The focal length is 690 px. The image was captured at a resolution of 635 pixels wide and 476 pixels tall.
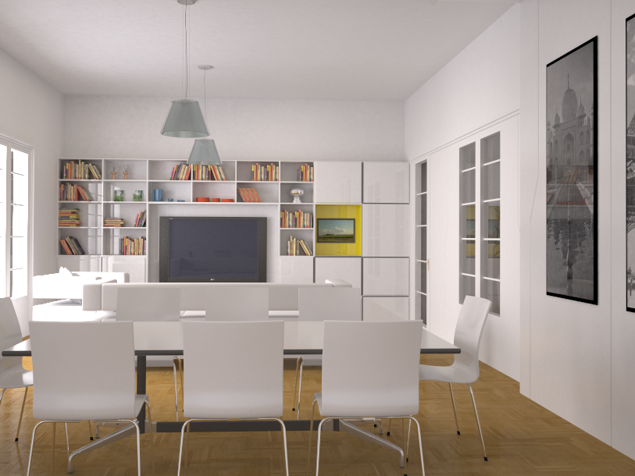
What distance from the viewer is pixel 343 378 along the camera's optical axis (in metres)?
3.34

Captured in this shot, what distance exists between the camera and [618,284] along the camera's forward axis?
4358mm

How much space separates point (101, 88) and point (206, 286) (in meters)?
4.87

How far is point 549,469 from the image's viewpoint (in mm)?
4006

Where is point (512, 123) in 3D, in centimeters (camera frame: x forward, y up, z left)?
(655, 108, -183)

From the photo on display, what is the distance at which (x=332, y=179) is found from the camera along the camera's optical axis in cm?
1065

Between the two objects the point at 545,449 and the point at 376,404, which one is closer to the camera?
the point at 376,404

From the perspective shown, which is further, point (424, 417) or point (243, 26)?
point (243, 26)

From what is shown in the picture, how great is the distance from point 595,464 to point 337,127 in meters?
7.71

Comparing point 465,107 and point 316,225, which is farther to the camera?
point 316,225

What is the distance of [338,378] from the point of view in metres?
3.34

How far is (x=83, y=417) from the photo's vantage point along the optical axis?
3.22 meters

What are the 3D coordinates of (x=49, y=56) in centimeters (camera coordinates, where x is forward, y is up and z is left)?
(832, 222, 327)

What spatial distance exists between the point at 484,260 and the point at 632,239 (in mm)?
3303

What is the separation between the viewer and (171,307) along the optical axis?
5.17 metres

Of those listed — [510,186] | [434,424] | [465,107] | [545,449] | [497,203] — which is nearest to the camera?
[545,449]

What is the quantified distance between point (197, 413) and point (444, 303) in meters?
5.97

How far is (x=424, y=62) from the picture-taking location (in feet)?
28.4

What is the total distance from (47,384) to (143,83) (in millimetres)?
7344

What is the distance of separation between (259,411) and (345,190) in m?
7.58

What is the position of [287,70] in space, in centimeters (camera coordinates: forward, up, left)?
(907, 221, 39)

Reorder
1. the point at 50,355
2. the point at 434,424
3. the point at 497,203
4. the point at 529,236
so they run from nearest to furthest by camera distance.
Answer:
the point at 50,355 → the point at 434,424 → the point at 529,236 → the point at 497,203

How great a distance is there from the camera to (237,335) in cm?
322
